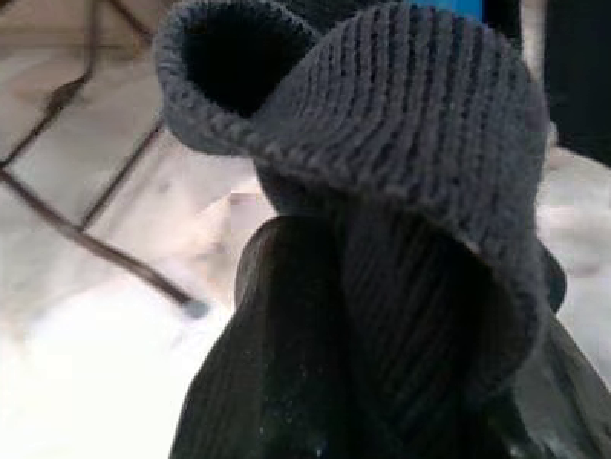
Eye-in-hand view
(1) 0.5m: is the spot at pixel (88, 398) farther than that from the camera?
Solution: Yes
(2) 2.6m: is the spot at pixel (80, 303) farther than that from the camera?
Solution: No
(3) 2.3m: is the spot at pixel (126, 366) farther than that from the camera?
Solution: No
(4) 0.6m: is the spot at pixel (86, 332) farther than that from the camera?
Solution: Yes
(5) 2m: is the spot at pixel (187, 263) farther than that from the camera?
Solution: No
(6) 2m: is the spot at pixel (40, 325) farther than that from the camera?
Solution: No
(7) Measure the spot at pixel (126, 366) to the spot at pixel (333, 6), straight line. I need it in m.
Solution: 0.944m
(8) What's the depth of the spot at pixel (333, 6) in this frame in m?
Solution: 0.094m
